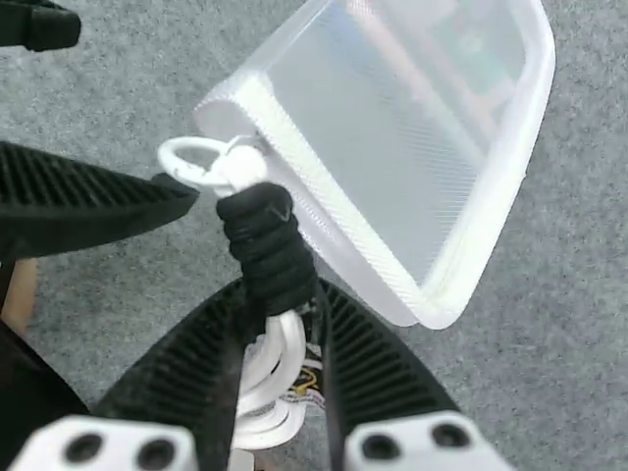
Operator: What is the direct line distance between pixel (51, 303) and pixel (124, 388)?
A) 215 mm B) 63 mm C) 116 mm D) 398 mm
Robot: A
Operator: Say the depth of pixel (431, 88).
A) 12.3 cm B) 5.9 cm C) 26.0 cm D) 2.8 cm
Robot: C
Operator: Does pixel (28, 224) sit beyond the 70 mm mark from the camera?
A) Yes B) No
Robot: A
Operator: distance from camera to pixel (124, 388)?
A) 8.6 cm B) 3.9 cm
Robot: A
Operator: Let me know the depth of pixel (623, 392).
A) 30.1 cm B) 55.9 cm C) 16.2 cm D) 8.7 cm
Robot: A
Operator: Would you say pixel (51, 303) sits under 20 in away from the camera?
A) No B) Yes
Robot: B
